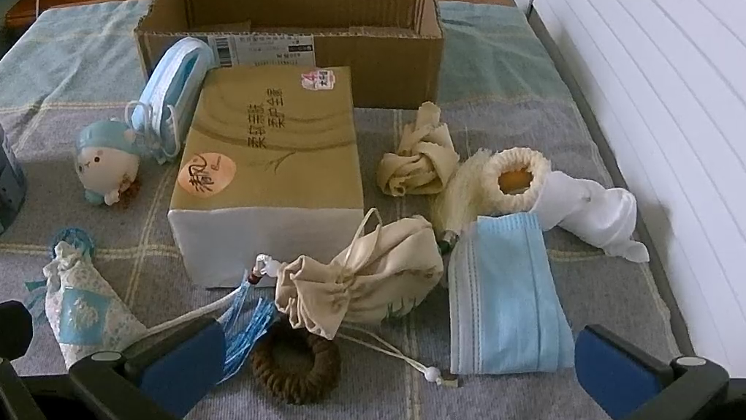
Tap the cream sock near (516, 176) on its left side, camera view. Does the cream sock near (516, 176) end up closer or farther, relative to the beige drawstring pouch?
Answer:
farther
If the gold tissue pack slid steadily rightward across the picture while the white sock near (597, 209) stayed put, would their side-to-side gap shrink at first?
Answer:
yes
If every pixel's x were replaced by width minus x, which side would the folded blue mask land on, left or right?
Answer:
left
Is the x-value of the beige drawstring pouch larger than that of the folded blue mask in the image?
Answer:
no
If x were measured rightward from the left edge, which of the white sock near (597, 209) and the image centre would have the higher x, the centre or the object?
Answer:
the object
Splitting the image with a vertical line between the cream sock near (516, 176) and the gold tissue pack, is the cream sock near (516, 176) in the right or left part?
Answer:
right
